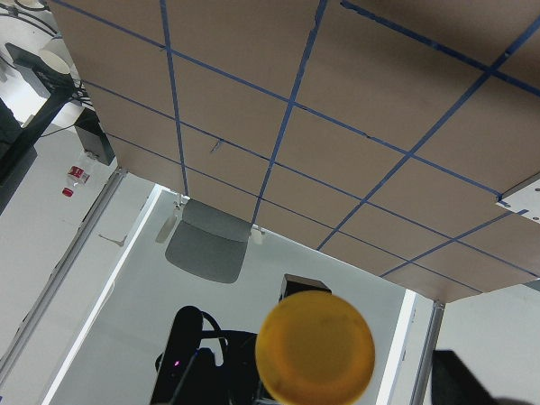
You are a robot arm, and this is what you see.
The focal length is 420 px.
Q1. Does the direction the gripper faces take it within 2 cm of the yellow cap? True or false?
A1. True.

